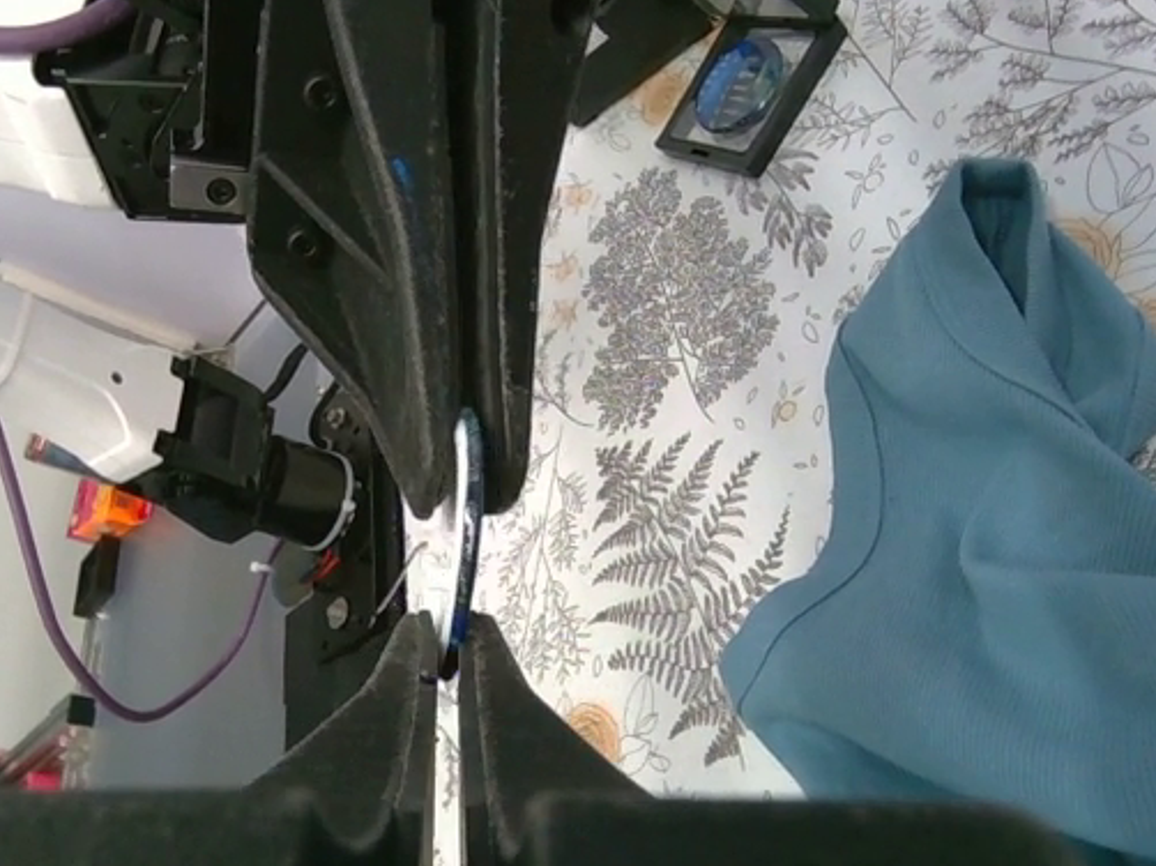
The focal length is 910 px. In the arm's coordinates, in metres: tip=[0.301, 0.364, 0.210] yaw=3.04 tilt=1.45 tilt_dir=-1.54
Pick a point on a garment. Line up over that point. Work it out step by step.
Garment: pixel (984, 641)
Spot straight below the gripper: (957, 798)
Offset right in the picture ≈ 0.027 m
Offset up in the picture ≈ 0.032 m
Picture right, in the arm's axes = (cos(yaw), sin(yaw)) = (cos(3.04), sin(3.04)) = (-0.995, 0.101)
Picture up, in the arm's axes = (-sin(yaw), cos(yaw)) = (-0.101, -0.995)
Move = offset right * picture right + offset up * picture up = 0.027 * (-0.995, 0.101) + 0.032 * (-0.101, -0.995) = (-0.030, -0.029) m
New position = tip + move = (0.301, 0.364) + (-0.030, -0.029) = (0.271, 0.335) m
Length of the move = sqrt((-0.030)^2 + (-0.029)^2) = 0.042 m
Already lined up (within 0.02 m)? 0.042 >= 0.02, so no
